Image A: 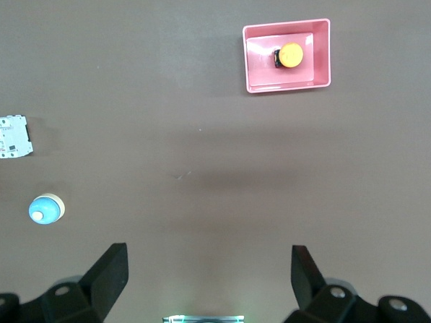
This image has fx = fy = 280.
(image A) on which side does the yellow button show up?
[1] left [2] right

[2] right

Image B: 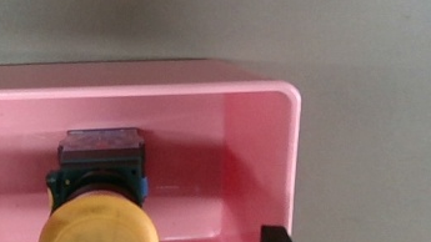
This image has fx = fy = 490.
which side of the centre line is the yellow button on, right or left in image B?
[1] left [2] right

[1] left

